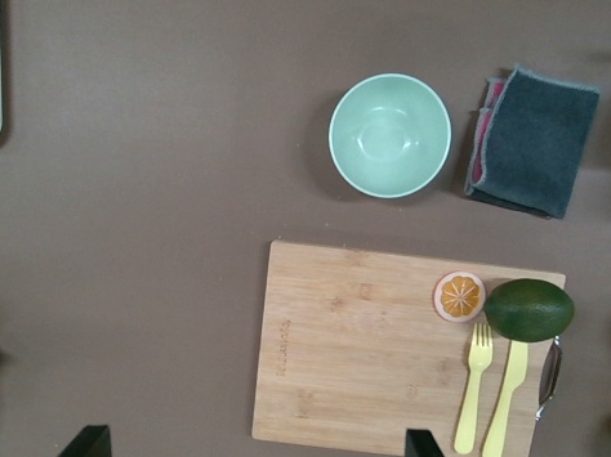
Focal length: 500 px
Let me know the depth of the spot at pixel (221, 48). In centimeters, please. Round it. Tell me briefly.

54 cm or so.

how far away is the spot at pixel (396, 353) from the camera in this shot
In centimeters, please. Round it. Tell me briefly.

Estimated at 56 cm.

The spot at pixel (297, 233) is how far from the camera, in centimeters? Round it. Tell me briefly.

Around 56 cm.

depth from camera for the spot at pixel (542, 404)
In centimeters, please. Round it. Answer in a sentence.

I'd say 57 cm.

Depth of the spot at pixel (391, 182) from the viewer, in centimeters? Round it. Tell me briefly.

About 53 cm from the camera.

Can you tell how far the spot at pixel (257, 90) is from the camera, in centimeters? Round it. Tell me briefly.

Roughly 55 cm from the viewpoint.

